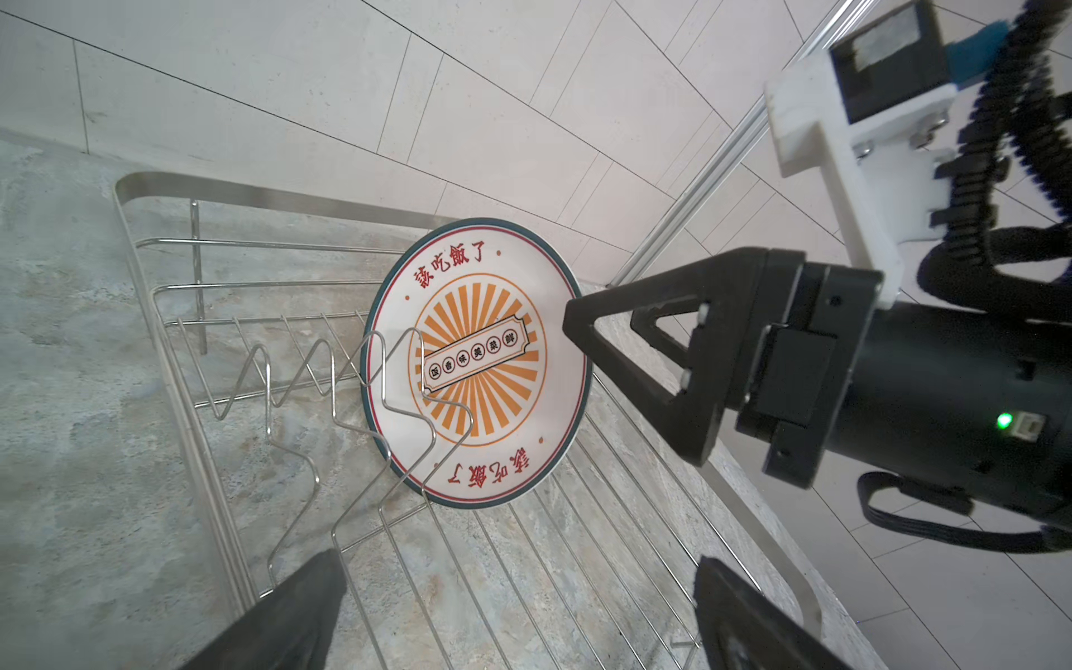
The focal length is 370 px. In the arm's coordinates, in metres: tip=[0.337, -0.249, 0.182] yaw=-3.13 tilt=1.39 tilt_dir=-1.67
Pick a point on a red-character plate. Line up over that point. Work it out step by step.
Red-character plate: at (482, 285)
Where the gripper would land: below the picture
Offset right in the picture ≈ -0.005 m
Offset up in the picture ≈ 0.193 m
Picture right, in the arm's axes = (cos(yaw), sin(yaw)) = (cos(-3.13), sin(-3.13)) = (-1.000, -0.012)
Picture up, in the arm's axes = (-sin(yaw), cos(yaw)) = (0.012, -1.000)
Move = offset right × picture right + offset up × picture up = -0.005 × (-1.000, -0.012) + 0.193 × (0.012, -1.000) = (0.007, -0.193) m
Target = tip + move = (0.337, -0.249) + (0.007, -0.193) = (0.344, -0.442) m
Length of the move = √(0.007² + (-0.193)²) = 0.193 m
Lined up already (within 0.02 m)? 0.193 ≥ 0.02, so no
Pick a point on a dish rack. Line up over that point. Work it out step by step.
Dish rack: at (549, 580)
Where the gripper would land: below the picture
Offset right in the picture ≈ 0.131 m
Offset up in the picture ≈ 0.086 m
Picture right, in the arm's axes = (cos(yaw), sin(yaw)) = (cos(-3.13), sin(-3.13)) = (-1.000, -0.012)
Picture up, in the arm's axes = (-sin(yaw), cos(yaw)) = (0.012, -1.000)
Move = offset right × picture right + offset up × picture up = 0.131 × (-1.000, -0.012) + 0.086 × (0.012, -1.000) = (-0.130, -0.088) m
Target = tip + move = (0.337, -0.249) + (-0.130, -0.088) = (0.207, -0.337) m
Length of the move = √((-0.130)² + (-0.088)²) = 0.157 m
Lined up already (within 0.02 m)? 0.157 ≥ 0.02, so no
